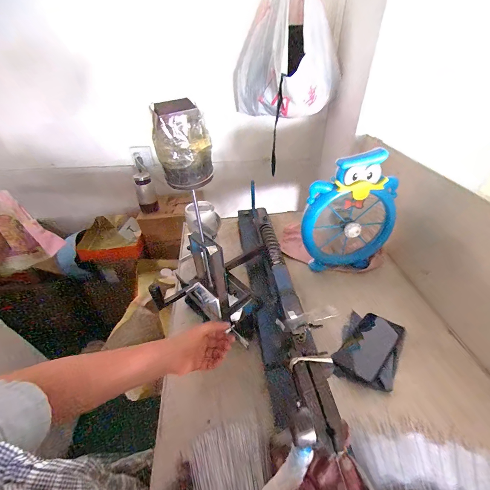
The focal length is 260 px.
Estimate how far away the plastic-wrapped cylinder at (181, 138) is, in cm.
29.0
